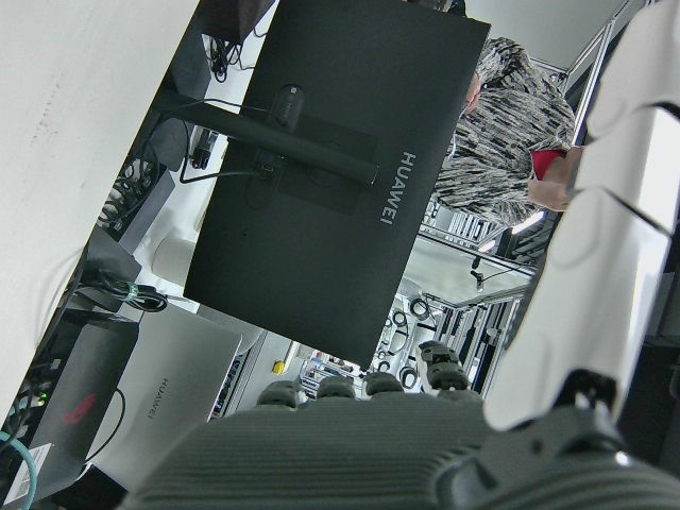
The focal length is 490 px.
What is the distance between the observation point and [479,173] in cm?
142.3

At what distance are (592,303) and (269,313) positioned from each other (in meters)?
0.69

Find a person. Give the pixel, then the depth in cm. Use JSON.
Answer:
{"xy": [510, 118], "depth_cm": 138.3}

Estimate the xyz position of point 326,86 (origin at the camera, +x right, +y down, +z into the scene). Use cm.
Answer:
(-2.2, -25.5, 72.9)

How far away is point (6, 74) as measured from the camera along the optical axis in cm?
36.3

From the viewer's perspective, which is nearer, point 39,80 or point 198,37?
point 39,80

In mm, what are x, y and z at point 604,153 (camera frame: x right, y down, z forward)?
(52, -21, 97)

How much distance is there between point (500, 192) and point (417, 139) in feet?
2.61

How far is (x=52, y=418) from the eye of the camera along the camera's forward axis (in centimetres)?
64.2

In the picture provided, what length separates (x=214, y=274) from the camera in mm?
762

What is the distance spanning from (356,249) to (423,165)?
154 mm

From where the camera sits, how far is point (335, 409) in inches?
4.57

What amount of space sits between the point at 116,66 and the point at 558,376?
51.1cm

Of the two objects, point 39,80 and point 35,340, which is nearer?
point 39,80

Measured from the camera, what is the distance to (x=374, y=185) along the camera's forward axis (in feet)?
2.34

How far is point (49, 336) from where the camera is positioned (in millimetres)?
509

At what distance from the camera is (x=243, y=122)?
2.143 ft

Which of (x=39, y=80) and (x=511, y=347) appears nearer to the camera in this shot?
(x=511, y=347)
